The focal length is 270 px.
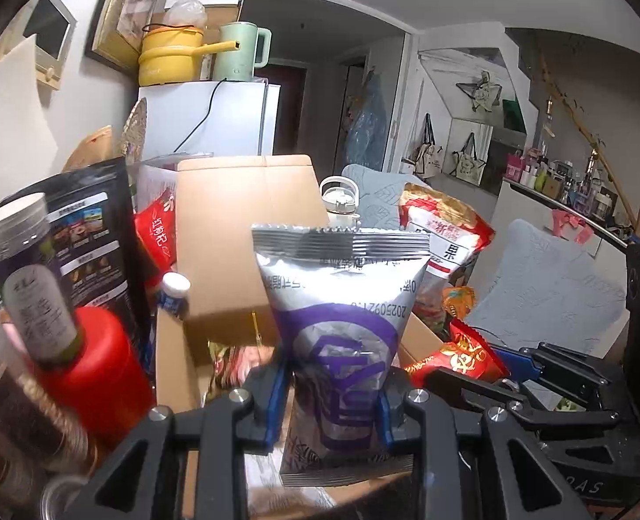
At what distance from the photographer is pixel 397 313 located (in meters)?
0.084

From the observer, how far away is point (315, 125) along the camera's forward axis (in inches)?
128.33

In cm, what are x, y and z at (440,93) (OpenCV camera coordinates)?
(98.5, -140.9, 177.2)

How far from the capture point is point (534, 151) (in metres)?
1.354

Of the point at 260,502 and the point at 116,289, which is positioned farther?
the point at 116,289

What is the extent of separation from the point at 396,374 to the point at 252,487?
0.189 meters

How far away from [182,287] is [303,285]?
23.3 centimetres

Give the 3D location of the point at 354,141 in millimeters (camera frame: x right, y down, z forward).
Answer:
(283, -978, 2064)

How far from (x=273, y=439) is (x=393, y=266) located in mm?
68

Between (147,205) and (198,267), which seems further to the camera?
(147,205)

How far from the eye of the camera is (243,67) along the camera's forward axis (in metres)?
0.741

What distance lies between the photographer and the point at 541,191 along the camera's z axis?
3.955 ft

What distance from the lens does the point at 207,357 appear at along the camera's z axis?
0.316 meters

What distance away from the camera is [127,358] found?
17.4cm

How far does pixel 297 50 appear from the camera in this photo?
251.4 centimetres

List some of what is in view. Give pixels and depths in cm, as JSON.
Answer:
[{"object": "silver pouch", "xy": [339, 310], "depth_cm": 8.2}]

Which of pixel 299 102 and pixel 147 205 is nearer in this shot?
pixel 147 205

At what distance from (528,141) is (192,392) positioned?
2233mm
